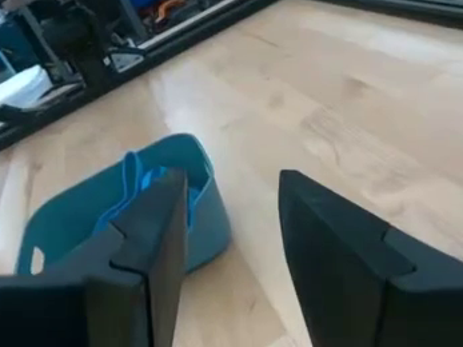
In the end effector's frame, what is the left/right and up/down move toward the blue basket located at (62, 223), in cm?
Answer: 12.4 cm to the left; 16.2 cm down.
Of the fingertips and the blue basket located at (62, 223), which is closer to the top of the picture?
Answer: The fingertips.
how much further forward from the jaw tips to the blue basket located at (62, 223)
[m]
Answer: Approx. 0.213 m.
